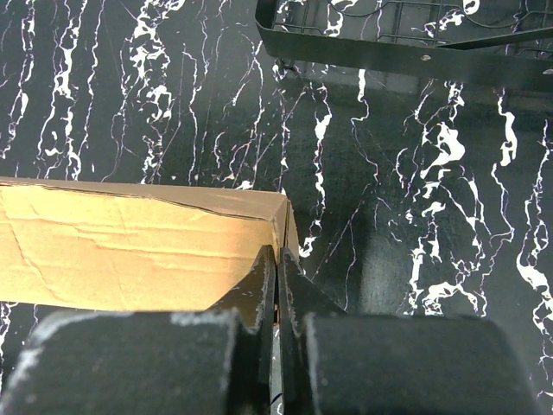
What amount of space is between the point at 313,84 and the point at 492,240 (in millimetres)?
233

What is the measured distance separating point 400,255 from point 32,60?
0.494 meters

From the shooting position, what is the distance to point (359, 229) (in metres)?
0.333

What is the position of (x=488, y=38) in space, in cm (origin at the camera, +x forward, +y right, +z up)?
(25.7, 16.0, 13.3)

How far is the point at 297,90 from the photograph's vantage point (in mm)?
358

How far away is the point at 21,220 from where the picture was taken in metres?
0.174

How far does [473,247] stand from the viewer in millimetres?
314

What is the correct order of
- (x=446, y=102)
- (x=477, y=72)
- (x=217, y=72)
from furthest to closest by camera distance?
(x=217, y=72) > (x=446, y=102) > (x=477, y=72)

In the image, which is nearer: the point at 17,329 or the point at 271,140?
the point at 271,140

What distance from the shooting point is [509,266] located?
1.008 ft

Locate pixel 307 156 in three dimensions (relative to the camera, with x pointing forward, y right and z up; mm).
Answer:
(349, 28, 56)

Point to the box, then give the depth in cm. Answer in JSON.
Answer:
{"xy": [129, 252], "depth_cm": 16.7}

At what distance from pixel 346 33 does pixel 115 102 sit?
0.273 m

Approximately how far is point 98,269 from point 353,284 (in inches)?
9.12

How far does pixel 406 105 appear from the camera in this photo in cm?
33.8

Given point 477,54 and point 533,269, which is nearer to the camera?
point 477,54

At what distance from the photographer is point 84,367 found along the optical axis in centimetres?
3.1

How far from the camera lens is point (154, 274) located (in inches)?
6.51
